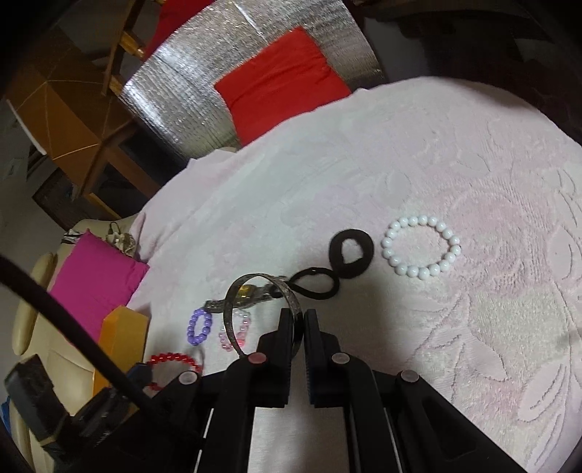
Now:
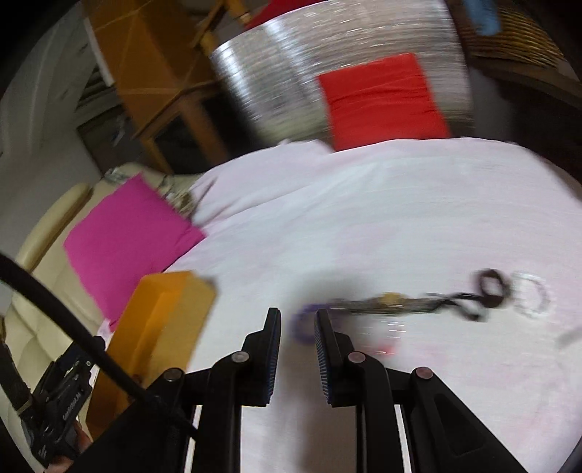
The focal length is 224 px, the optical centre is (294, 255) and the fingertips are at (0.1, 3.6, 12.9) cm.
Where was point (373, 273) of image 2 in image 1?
[238, 268]
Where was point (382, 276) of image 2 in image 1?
[245, 269]
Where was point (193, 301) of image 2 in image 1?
[129, 328]
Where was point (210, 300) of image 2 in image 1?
[146, 325]
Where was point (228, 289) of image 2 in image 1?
[155, 312]
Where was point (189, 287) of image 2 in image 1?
[123, 318]
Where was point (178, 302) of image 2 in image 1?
[116, 332]
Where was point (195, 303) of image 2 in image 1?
[131, 330]
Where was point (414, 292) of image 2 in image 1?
[259, 281]
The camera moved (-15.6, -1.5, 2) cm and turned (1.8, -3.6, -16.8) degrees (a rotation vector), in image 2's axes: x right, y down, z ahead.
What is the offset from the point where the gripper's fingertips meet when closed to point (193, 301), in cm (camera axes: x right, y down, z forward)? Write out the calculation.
In image 1: (129, 328)
Lens distortion: too large to triangulate
Estimated depth ≈ 30.0 cm
Right of the camera ≈ -14.9 cm
Down from the camera ≈ 6.7 cm
From the fingertips = (right, down, depth) − fingertips = (-14.9, 6.7, 30.0) − (0.1, 3.6, 12.9) = (-15.0, 3.1, 17.1) cm
If I closed now, would that point be between the fingertips? no
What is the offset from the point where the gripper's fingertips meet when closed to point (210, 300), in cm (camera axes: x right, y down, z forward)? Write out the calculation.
In image 1: (146, 325)
Lens distortion: too large to triangulate
Estimated depth ≈ 33.0 cm
Right of the camera ≈ -13.3 cm
Down from the camera ≈ 7.1 cm
From the fingertips = (right, down, depth) − fingertips = (-13.3, 7.1, 33.0) − (0.1, 3.6, 12.9) = (-13.4, 3.5, 20.1) cm
If I closed now, would that point be between the fingertips? no
